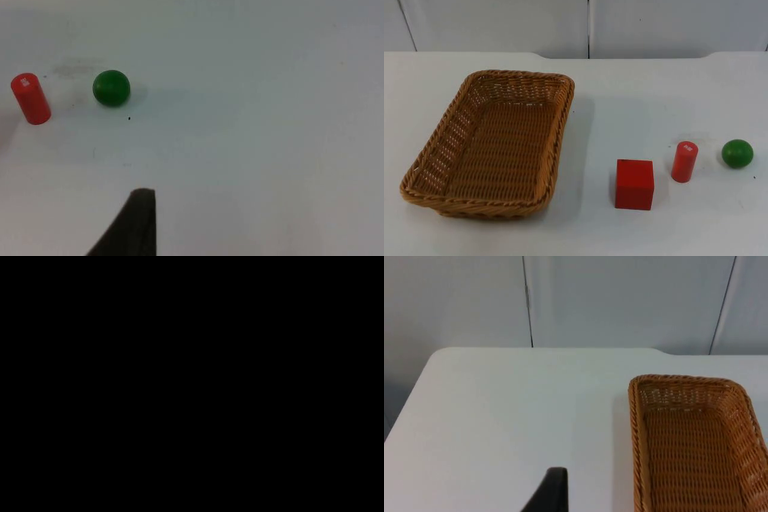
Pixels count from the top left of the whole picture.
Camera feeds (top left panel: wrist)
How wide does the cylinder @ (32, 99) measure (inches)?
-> 1.1 in
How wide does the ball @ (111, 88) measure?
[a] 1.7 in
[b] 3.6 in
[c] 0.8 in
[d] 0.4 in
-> a
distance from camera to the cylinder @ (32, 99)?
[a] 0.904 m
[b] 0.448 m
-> b
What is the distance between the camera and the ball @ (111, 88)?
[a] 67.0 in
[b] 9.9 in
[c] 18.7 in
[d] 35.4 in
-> c
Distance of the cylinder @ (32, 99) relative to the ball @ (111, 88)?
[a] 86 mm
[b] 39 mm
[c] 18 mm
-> a
